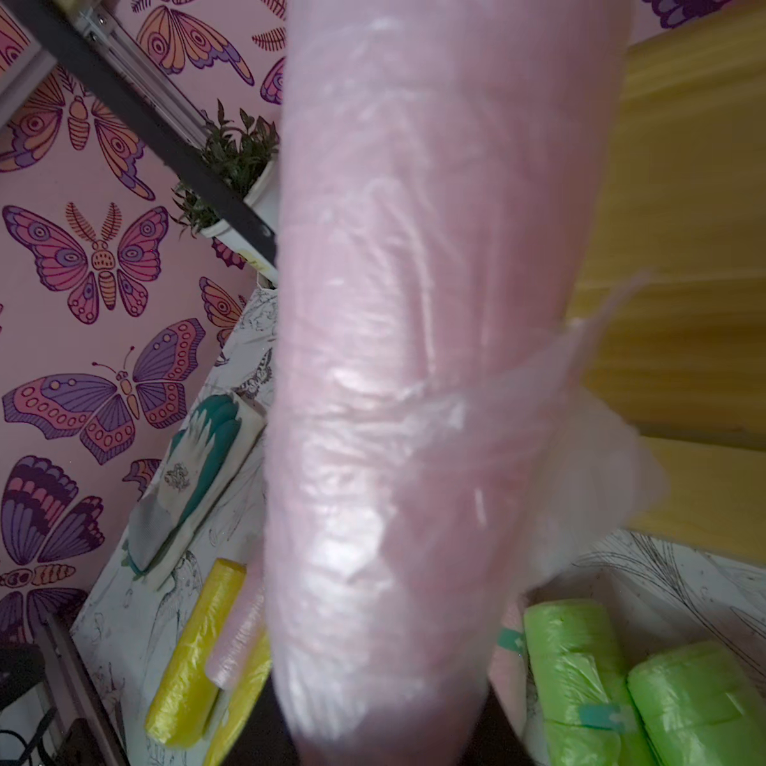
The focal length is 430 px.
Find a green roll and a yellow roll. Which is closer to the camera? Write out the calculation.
Green roll: at (578, 666), depth: about 22.3 cm
Yellow roll: at (182, 703), depth: about 37.5 cm
Depths: 22.3 < 37.5
Closer to the camera: green roll
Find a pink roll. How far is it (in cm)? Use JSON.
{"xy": [450, 105], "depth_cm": 4.5}
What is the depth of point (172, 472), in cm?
58.7
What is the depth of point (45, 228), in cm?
60.3
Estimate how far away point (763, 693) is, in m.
0.215
